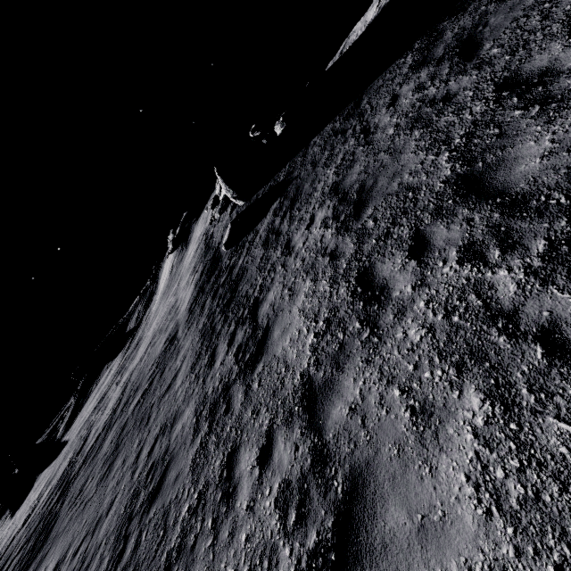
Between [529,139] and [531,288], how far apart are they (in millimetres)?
2511

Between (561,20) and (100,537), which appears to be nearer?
(561,20)

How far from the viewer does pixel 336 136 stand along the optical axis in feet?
32.9

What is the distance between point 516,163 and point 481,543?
173 inches

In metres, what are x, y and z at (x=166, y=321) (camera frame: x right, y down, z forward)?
(-7.30, 2.21, 17.50)

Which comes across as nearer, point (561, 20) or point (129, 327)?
point (561, 20)

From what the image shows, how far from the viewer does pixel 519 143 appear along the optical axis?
409 cm

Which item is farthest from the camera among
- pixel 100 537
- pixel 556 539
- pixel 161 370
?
pixel 161 370

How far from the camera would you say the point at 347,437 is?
3.64 metres

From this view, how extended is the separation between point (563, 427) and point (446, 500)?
1116mm

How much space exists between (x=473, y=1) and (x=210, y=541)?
13269 millimetres

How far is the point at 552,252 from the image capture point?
9.67ft

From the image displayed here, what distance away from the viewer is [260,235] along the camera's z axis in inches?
444

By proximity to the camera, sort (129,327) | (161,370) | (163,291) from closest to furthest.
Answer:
(161,370), (163,291), (129,327)

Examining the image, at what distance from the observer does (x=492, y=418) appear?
2.56 metres

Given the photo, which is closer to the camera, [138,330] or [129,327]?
[138,330]

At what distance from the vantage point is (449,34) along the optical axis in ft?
24.4

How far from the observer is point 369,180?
22.3 feet

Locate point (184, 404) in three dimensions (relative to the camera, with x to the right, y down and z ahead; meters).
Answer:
(-3.05, 3.58, 8.59)

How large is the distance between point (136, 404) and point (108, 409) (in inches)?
266

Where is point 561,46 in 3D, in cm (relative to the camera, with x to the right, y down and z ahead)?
(427, -369, 442)

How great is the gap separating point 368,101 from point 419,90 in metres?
2.62

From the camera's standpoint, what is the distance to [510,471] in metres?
2.28
